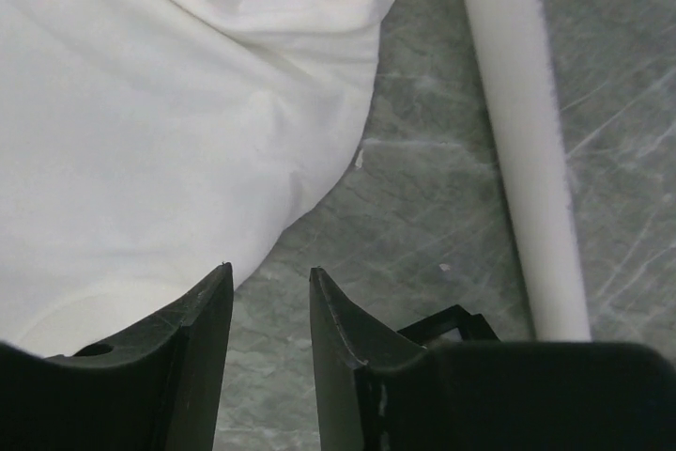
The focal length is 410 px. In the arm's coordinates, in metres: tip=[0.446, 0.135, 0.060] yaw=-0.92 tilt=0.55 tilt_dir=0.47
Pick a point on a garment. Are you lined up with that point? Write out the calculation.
Garment: pixel (121, 133)
Where the gripper would land: (262, 229)
Offset right in the image ≈ -0.059 m
Offset up in the image ≈ 0.046 m
Image right, in the arm's axes = (cos(yaw), sin(yaw)) = (cos(-0.92), sin(-0.92)) = (0.606, -0.796)
Image up, in the arm's axes = (-sin(yaw), cos(yaw)) = (0.796, 0.606)
Move = offset right × image right + offset up × image up = -0.059 × (0.606, -0.796) + 0.046 × (0.796, 0.606) = (0.001, 0.075) m
Goal = tip + move = (0.446, 0.135) + (0.001, 0.075) = (0.447, 0.210) m
Distance to move = √(0.001² + 0.075²) = 0.075 m
Lined up (within 0.02 m)? 0.075 ≥ 0.02, so no
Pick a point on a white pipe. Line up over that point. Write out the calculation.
White pipe: pixel (508, 21)
Where the gripper would land: (262, 229)
Offset right in the image ≈ 0.093 m
Offset up in the image ≈ 0.090 m
Image right, in the arm's axes = (cos(yaw), sin(yaw)) = (cos(-0.92), sin(-0.92)) = (0.606, -0.796)
Image up, in the arm's axes = (-sin(yaw), cos(yaw)) = (0.796, 0.606)
Move = offset right × image right + offset up × image up = 0.093 × (0.606, -0.796) + 0.090 × (0.796, 0.606) = (0.128, -0.019) m
Goal = tip + move = (0.446, 0.135) + (0.128, -0.019) = (0.574, 0.116) m
Distance to move = √(0.128² + (-0.019)²) = 0.129 m
Lined up to begin with (within 0.02 m)? 0.129 ≥ 0.02, so no
